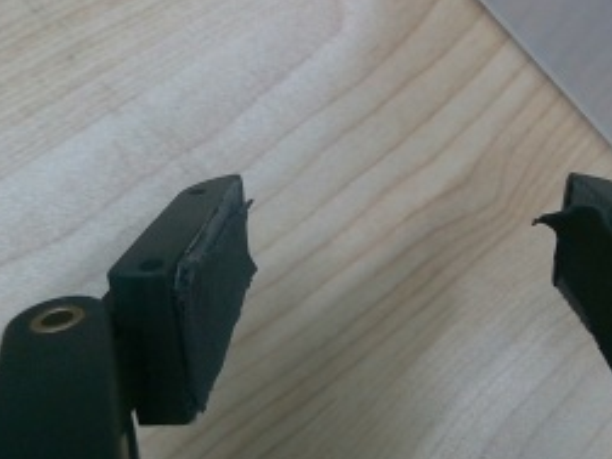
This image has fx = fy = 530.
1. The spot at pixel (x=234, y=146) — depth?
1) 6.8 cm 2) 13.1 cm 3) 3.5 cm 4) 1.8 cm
2)
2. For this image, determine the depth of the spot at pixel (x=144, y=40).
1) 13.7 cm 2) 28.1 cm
1)
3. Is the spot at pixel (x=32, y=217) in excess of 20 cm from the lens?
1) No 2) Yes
1)
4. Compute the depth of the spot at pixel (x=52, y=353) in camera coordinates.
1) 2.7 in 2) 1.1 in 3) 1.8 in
1)
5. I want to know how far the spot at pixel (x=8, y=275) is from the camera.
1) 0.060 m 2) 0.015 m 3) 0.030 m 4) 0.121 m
4)
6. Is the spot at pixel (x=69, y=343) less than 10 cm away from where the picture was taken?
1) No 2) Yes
2)
